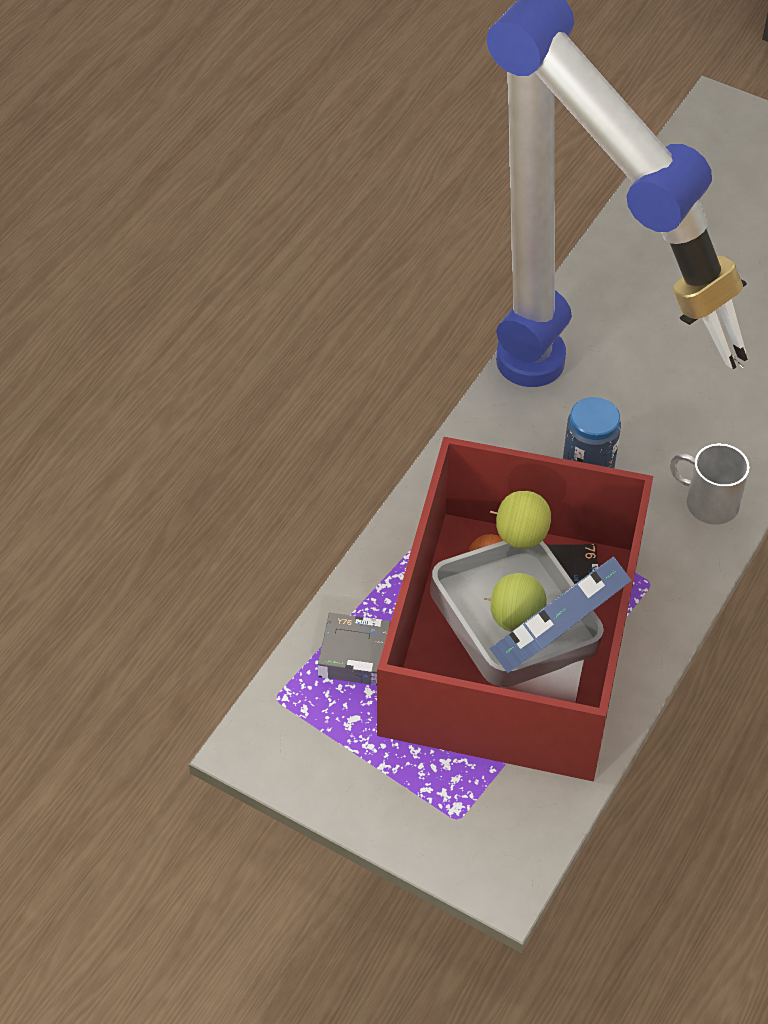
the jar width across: 8 cm
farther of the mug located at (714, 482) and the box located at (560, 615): the mug
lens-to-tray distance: 267 cm
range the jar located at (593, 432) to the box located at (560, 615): 41 cm
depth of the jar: 283 cm
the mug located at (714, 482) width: 9 cm
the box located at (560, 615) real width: 4 cm
